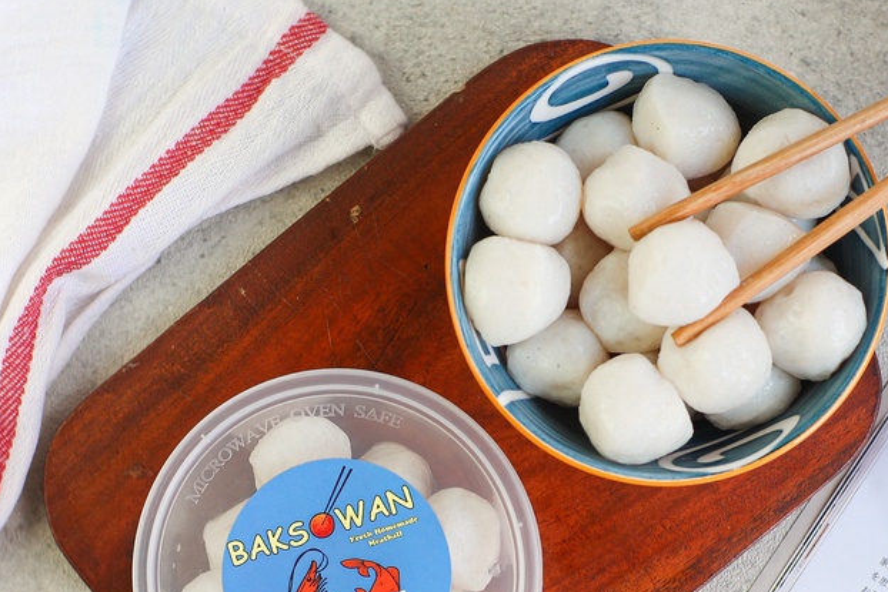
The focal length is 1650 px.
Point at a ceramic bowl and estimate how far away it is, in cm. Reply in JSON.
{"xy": [617, 93], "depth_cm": 48.4}
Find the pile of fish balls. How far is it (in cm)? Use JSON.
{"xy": [661, 278], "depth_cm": 44.3}
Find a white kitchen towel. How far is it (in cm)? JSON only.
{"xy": [77, 137], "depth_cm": 53.0}
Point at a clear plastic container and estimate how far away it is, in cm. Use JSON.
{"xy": [334, 544], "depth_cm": 49.1}
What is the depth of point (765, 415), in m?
0.477
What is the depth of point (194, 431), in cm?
51.4
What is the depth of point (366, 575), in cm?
49.0
